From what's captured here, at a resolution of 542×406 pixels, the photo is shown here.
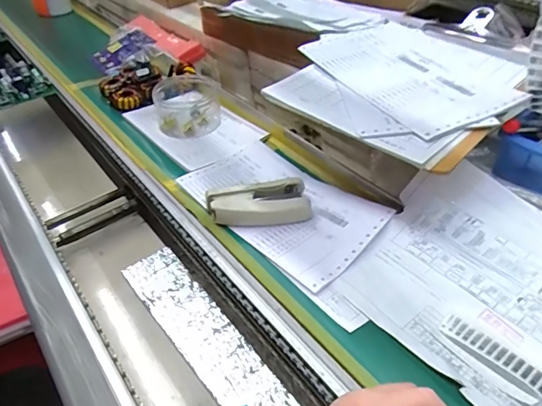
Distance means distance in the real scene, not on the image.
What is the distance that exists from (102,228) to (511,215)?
0.537 meters

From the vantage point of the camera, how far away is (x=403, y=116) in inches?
17.49

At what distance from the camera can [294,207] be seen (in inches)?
19.64

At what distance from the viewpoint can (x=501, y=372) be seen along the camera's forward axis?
1.167 ft

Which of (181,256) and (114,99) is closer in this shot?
(181,256)

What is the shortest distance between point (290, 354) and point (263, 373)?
0.101 meters

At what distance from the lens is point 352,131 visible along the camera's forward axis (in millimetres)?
431

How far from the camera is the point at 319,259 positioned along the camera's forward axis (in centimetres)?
45.6

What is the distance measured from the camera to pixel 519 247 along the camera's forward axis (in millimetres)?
421

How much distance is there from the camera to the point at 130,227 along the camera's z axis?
2.184ft

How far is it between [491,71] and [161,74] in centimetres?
51.1

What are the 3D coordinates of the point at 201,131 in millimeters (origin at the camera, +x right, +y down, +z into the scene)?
(-105, -108, 649)

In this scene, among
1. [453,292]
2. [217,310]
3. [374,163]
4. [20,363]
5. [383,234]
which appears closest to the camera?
[453,292]

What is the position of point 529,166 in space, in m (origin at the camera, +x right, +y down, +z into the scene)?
(0.274, -0.038, 0.466)

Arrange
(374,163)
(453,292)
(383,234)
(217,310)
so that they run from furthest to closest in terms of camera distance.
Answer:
(374,163), (217,310), (383,234), (453,292)

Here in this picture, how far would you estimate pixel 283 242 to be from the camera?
48.1 cm

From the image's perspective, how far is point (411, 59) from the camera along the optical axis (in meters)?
0.529

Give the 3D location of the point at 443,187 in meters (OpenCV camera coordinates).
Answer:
(0.188, -0.017, 0.475)

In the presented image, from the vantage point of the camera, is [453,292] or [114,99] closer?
[453,292]

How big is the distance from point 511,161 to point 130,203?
1.689 ft

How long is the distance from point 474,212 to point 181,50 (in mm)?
658

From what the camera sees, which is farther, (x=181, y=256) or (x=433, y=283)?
(x=181, y=256)

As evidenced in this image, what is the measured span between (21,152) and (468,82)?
35.30 inches
